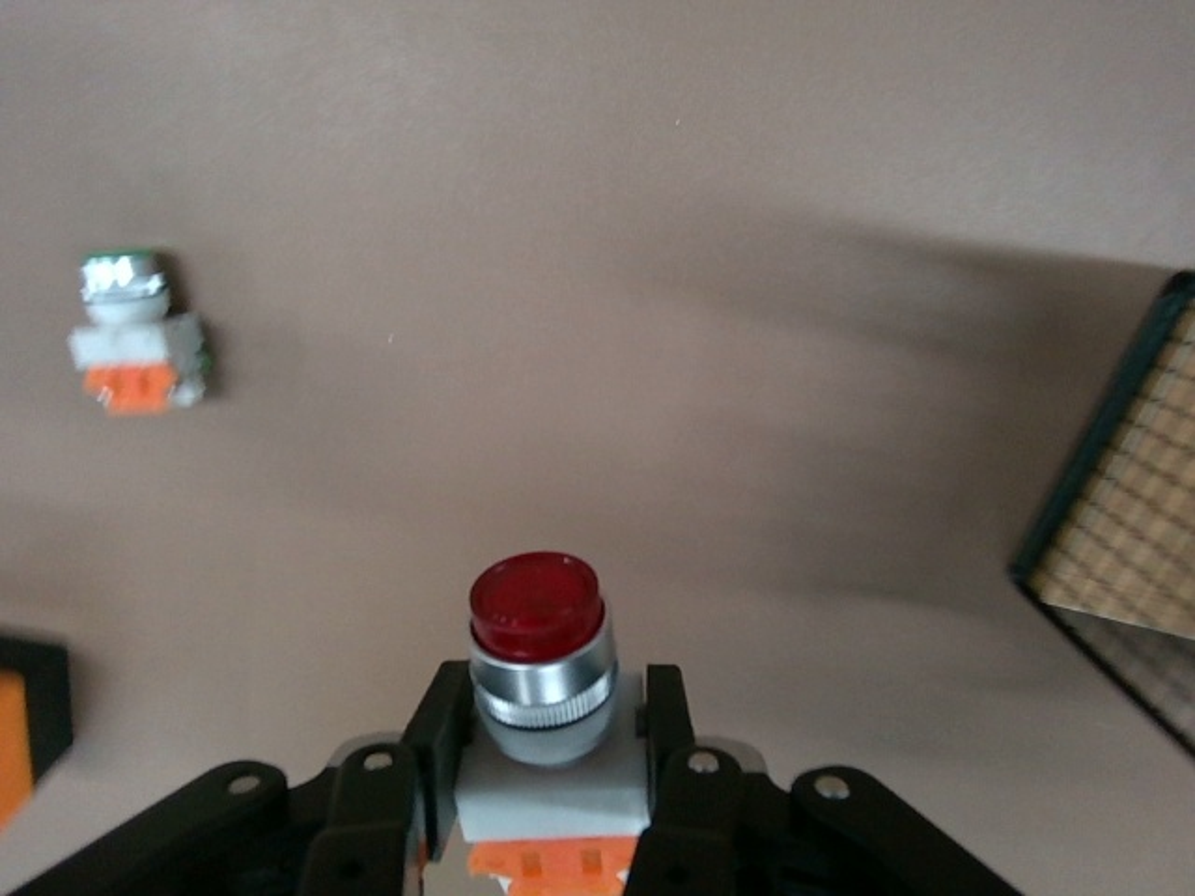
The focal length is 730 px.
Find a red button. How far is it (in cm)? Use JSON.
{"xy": [536, 605], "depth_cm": 12.5}
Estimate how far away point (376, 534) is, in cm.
34.6
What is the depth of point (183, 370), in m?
0.298
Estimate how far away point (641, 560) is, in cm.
35.2
